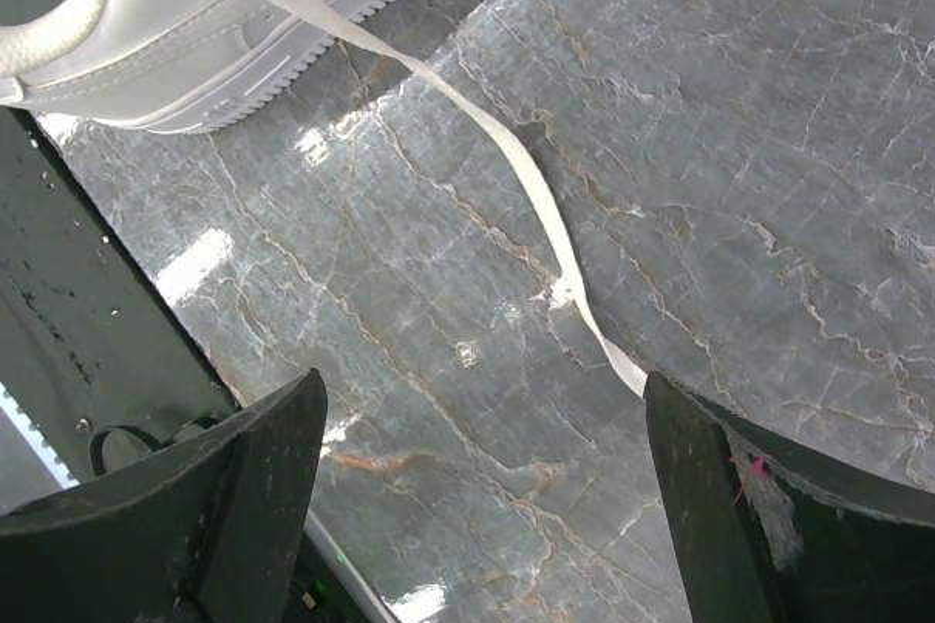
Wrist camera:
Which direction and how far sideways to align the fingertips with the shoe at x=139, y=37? Left by 0.091 m.
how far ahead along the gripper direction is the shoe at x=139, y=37 0.078 m.
